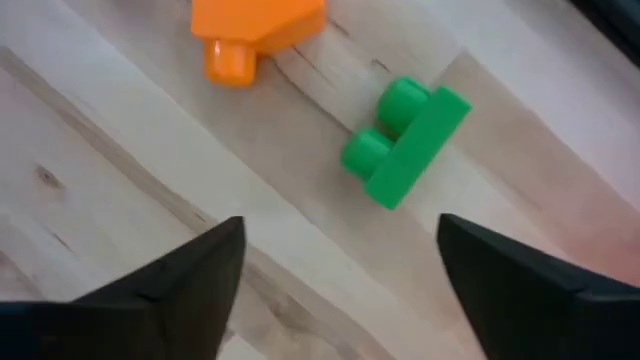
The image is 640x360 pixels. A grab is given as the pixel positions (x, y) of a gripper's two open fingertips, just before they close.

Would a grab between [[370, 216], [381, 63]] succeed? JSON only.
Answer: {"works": true}

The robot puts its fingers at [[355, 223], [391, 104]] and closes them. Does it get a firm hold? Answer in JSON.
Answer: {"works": false, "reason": "finger_hits_object"}

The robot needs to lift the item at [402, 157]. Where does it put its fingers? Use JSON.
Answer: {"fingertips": [[349, 106], [437, 169]]}

